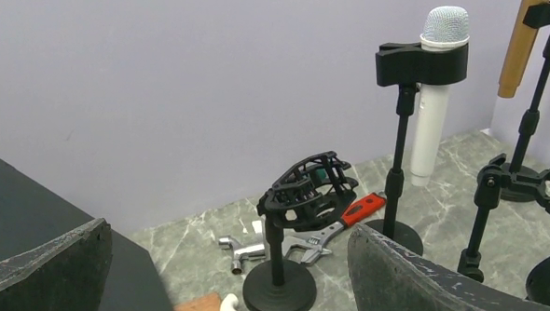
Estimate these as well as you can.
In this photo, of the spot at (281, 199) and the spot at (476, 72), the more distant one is the spot at (476, 72).
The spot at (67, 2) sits 53.4 cm from the camera.
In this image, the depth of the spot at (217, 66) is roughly 66.0 cm.
